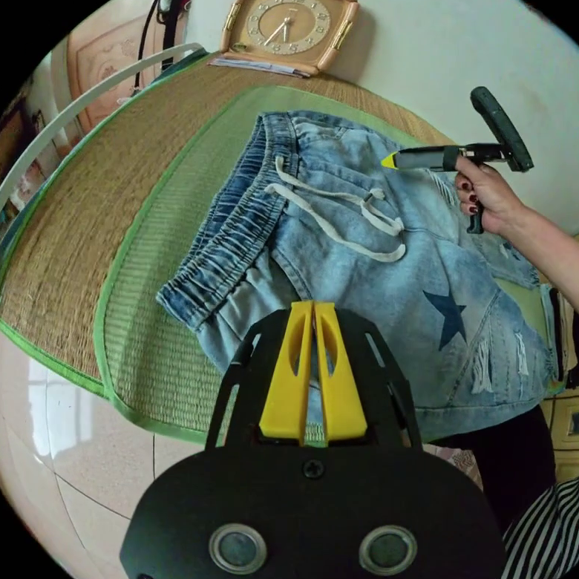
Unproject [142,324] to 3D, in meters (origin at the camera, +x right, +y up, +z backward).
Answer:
(-0.159, -0.032, -0.192)

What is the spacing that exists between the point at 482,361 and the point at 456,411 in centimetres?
11.2

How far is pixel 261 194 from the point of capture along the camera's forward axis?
0.782 ft

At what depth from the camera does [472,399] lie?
0.695ft

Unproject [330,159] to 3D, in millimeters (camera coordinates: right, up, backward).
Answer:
(61, 213, -302)

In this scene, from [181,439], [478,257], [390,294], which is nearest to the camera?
[181,439]

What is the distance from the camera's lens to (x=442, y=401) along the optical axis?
20.8cm

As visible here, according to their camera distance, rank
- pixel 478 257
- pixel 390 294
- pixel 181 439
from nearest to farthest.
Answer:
1. pixel 181 439
2. pixel 390 294
3. pixel 478 257

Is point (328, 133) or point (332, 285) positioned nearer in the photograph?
point (332, 285)

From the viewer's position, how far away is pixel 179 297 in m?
0.185

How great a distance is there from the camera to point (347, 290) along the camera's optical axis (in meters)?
0.238

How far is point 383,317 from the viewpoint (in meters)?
0.239

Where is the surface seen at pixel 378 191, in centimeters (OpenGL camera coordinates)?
(13.5, 15.7, -29.0)

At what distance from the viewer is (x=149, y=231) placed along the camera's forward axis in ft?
0.746

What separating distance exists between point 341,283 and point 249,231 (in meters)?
0.121

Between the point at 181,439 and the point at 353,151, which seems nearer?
the point at 181,439

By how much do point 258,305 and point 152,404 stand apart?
0.153 m

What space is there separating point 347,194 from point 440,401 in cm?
32.3

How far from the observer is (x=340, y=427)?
0.187ft

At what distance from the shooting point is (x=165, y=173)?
0.262m

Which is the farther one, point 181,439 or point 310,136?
point 310,136

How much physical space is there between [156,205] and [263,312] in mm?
210
